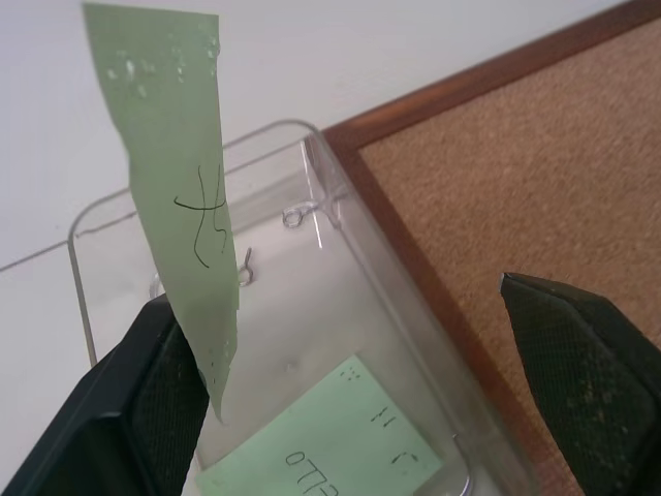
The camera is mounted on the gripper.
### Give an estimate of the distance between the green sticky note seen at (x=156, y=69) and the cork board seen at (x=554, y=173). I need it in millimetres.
175 mm

